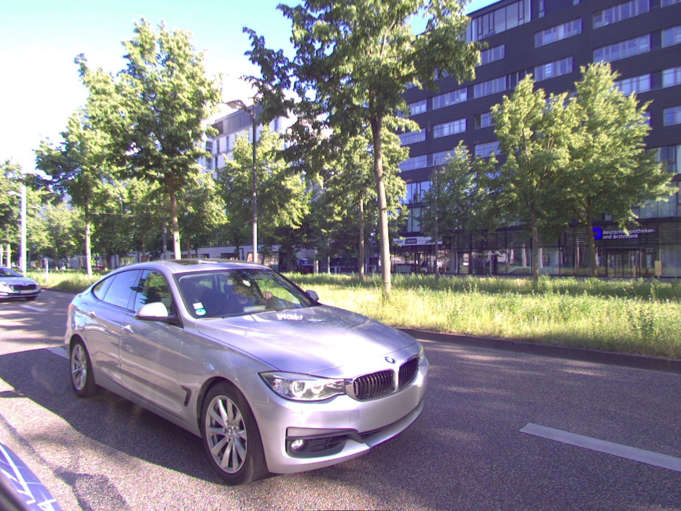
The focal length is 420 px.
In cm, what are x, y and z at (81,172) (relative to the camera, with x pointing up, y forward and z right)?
(468, 2483, -1492)

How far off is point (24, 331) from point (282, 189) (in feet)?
70.5

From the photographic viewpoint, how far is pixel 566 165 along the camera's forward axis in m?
18.1

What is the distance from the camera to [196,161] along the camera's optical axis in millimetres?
15835

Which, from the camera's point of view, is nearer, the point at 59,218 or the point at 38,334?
the point at 38,334

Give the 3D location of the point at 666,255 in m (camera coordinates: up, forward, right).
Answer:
(-0.01, 35.22, 27.50)

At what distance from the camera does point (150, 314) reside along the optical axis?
16.5 feet

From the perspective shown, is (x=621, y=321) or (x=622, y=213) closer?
(x=621, y=321)

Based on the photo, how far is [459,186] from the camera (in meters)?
32.5

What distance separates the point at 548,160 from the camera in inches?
668

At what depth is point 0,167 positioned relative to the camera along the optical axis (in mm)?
36972

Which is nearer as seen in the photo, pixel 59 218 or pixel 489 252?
pixel 489 252

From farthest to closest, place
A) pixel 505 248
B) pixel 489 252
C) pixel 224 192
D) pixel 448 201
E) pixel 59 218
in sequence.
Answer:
pixel 59 218
pixel 489 252
pixel 505 248
pixel 224 192
pixel 448 201

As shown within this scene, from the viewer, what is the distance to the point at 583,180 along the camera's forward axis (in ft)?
56.6

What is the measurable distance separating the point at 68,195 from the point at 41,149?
2949mm

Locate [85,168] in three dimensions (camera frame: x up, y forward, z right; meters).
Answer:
(4.21, 21.51, -12.75)

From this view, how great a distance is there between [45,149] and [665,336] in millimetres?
26379

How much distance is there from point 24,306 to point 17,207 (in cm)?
2561

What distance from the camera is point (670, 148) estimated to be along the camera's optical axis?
1466 inches

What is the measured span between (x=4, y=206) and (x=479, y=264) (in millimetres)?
44116

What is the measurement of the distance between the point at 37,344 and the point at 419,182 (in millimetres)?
46667

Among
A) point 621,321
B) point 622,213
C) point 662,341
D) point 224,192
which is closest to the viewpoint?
point 662,341

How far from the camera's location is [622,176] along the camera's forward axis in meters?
24.5
